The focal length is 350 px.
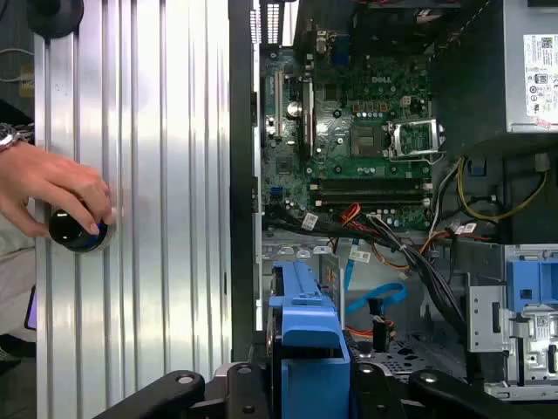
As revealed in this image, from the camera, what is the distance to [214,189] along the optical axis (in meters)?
0.485

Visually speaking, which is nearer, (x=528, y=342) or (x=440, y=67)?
(x=528, y=342)

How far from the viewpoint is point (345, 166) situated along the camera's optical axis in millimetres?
466

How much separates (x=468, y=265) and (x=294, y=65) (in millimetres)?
330

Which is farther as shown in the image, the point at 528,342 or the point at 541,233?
the point at 541,233

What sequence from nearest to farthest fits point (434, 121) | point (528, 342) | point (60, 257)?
point (528, 342)
point (434, 121)
point (60, 257)

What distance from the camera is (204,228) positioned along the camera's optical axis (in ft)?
1.579

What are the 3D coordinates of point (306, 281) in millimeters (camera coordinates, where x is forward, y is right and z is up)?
(163, 14, -32)

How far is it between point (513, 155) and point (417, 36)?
0.205 meters

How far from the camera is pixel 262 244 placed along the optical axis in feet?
1.550

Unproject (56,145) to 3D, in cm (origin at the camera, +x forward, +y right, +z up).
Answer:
(47.8, -30.8, 9.5)

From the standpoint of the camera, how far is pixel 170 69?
48.3 cm

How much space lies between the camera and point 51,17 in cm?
47.4

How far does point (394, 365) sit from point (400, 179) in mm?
231

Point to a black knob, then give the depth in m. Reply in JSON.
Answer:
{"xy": [78, 230], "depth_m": 0.427}

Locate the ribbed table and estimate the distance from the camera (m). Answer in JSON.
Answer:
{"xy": [165, 130], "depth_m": 0.482}

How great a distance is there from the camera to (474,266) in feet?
1.207

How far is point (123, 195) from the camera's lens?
1.569ft

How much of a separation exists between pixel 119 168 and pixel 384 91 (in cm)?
37.9
